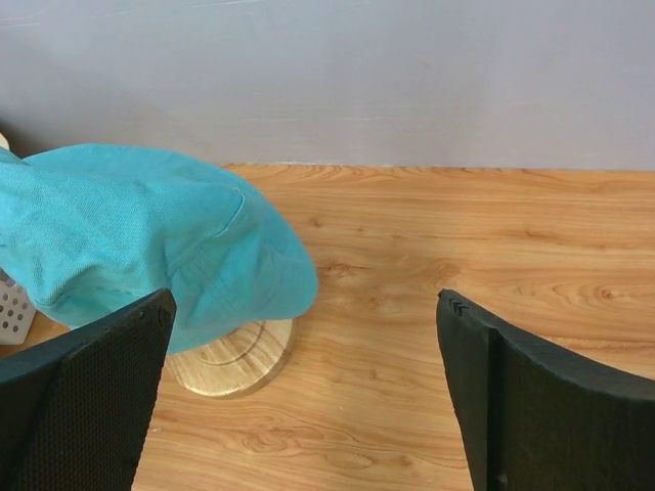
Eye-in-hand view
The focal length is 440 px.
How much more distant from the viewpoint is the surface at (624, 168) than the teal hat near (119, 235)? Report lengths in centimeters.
26.5 centimeters
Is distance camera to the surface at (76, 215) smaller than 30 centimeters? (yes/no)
yes
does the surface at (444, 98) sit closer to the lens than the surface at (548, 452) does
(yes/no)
no
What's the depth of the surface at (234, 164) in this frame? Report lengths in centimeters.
61.8 centimeters
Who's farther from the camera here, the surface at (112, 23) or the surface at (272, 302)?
the surface at (112, 23)
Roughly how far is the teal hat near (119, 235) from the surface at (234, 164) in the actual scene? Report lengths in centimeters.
41.0 centimeters
